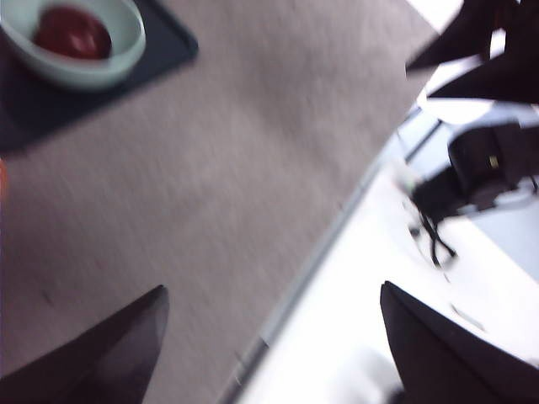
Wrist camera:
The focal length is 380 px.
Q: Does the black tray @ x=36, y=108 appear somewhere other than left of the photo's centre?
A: no
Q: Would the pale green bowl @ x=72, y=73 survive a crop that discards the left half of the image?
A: no
